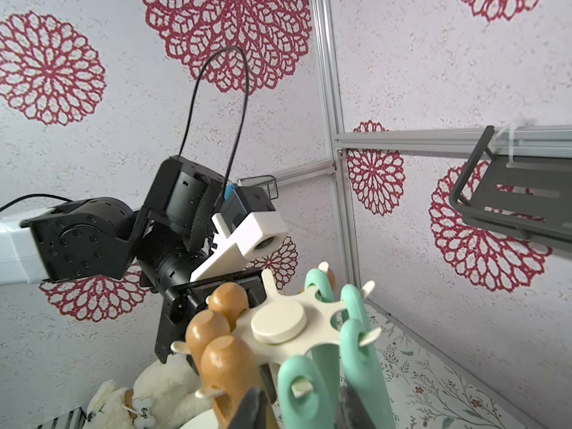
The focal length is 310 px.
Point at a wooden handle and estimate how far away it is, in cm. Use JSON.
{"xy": [229, 300], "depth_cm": 17.1}
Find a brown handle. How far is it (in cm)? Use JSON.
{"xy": [208, 326], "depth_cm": 15.1}
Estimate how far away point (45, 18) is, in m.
0.526
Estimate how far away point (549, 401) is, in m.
0.488
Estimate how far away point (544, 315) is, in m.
0.461
